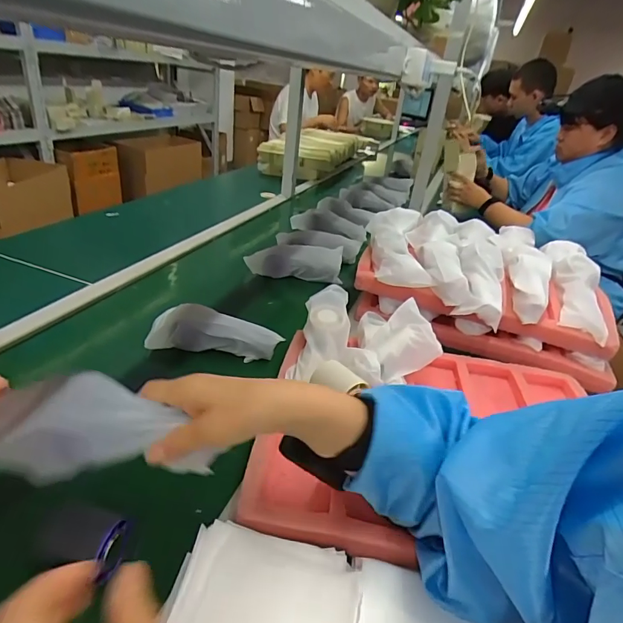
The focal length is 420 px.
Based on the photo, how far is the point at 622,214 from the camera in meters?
1.154

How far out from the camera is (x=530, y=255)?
2.402 feet

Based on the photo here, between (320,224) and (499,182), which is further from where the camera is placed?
(499,182)

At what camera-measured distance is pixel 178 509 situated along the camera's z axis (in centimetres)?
41.0

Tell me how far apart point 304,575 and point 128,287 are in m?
0.580

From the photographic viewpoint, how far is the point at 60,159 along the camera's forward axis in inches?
81.71

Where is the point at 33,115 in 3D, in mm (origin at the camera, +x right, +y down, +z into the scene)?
(-1281, -905, 1940)

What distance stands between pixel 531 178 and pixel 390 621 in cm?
149.1

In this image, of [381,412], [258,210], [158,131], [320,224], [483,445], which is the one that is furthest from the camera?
[158,131]

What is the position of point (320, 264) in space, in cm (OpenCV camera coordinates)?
(1.8, -9.6, 86.6)

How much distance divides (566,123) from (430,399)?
1.156 meters

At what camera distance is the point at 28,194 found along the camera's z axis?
6.674 feet

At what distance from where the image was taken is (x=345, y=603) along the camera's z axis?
1.041 feet

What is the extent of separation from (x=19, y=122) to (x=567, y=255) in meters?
2.247

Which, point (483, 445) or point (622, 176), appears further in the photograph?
point (622, 176)

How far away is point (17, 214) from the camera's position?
201.1 cm

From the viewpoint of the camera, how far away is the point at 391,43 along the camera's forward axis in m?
0.621

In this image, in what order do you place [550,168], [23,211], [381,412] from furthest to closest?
1. [23,211]
2. [550,168]
3. [381,412]

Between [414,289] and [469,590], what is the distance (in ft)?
1.448

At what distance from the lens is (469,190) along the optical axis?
50.55 inches

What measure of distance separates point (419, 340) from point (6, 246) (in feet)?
2.604

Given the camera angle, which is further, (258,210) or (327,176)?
(327,176)

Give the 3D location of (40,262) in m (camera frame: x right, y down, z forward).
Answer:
(-0.564, -0.102, 0.875)
